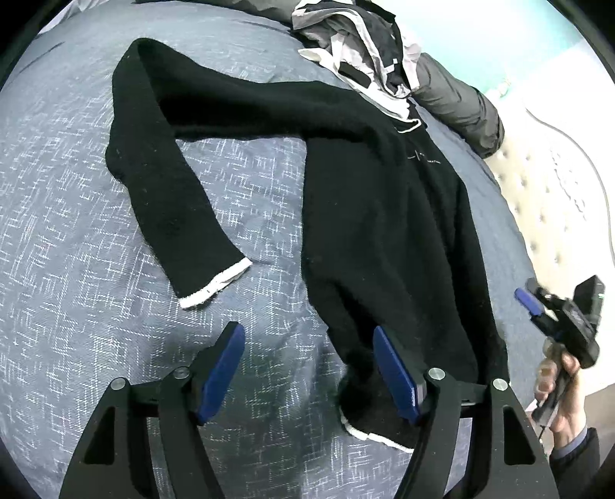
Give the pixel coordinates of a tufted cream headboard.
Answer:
(557, 192)

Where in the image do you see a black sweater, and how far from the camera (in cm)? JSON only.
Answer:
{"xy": [384, 215], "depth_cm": 25.4}

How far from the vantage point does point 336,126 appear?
0.253 metres

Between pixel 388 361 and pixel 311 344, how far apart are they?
8.5 cm

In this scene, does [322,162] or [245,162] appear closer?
[245,162]

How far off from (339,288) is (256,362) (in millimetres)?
88

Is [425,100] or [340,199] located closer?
[340,199]

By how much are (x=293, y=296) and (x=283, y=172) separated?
0.120 meters

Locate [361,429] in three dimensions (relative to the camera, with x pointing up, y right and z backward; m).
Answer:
(-0.126, 0.040, -0.144)

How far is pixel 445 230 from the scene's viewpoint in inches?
11.71

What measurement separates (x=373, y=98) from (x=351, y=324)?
0.558 meters

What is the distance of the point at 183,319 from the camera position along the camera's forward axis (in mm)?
132

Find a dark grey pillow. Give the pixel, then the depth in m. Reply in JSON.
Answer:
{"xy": [461, 111], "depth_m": 0.727}

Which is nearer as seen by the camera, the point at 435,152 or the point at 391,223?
the point at 391,223

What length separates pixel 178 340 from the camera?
4.90 inches

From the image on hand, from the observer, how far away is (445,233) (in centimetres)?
29.5

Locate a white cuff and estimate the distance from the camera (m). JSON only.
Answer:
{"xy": [215, 284], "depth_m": 0.140}

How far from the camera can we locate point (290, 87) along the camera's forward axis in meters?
0.256

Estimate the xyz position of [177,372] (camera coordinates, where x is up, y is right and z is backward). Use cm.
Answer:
(-3.9, -4.7, -6.9)

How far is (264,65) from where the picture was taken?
28.7 cm

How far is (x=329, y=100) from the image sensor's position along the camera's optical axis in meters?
0.274
